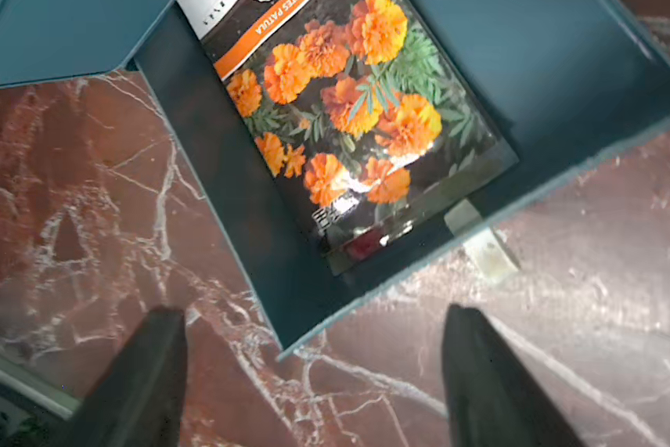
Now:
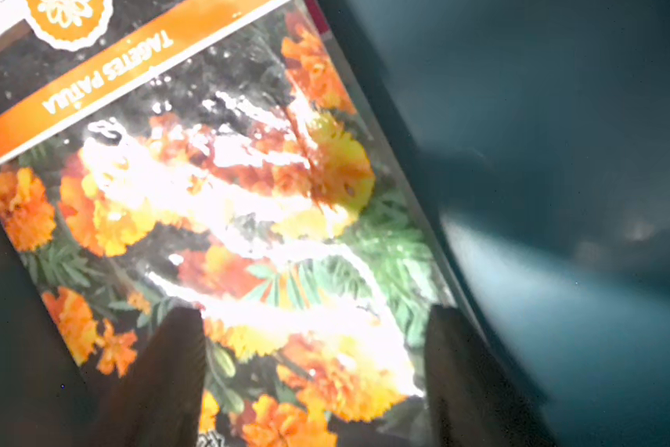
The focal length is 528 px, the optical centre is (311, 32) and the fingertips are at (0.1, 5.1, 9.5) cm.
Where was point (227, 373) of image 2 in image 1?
[351, 150]
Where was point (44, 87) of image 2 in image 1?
[256, 22]
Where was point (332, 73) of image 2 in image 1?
out of view
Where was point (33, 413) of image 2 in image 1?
[252, 222]
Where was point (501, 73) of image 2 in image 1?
out of view
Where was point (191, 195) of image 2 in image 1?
[325, 57]
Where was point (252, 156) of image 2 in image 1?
[352, 29]
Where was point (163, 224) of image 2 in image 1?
[314, 77]
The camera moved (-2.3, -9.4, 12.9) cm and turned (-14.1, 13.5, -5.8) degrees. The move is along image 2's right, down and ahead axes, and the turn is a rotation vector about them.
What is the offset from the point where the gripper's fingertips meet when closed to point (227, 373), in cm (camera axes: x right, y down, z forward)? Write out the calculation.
Match in image 1: (351, 150)
Lens distortion: small
Without the rotation = (351, 150) rotated by (14.1, -13.5, 5.8) degrees = (220, 15)
Shift in y = 15 - 373 = -358 px
Pixels from centre = 15 - 32 = -17 px
Depth = (focal length * move down - pixels from centre * move ahead) / shift = (528 * (-9.4) - (-17) * 12.9) / (-358) = (-4963.2 - (-219.3)) / (-358) = -4743.9 / (-358) = 13.3 cm
Right of the camera ~ -2.1 cm
Down from the camera ~ 8.1 cm
Offset = (right, down, depth) - fingertips = (-2.1, 8.1, 13.3) - (0.1, 5.1, 9.5) = (-2.2, 3.0, 3.8) cm
Between the fingers? no
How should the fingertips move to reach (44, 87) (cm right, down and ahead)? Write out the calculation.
Match in image 1: (256, 22)
Lens distortion: small
Without the rotation = (256, 22) rotated by (14.1, -13.5, 5.8) degrees = (128, -129)
Shift in y = -129 - 87 = -216 px
Pixels from centre = -129 - 32 = -161 px
Depth = (focal length * move down - pixels from centre * move ahead) / shift = (528 * (-9.4) - (-161) * 12.9) / (-216) = (-4963.2 - (-2076.9)) / (-216) = -2886.3 / (-216) = 13.4 cm
Right of the camera = (x - centre x) * depth / focal length = (44 - 311) * 13.4 / 528 = -6.8 cm
Down from the camera = (y - centre y) * depth / focal length = (87 - 32) * 13.4 / 528 = 1.4 cm
Offset = (right, down, depth) - fingertips = (-6.8, 1.4, 13.4) - (0.1, 5.1, 9.5) = (-6.9, -3.7, 3.9) cm
Between the fingers? no
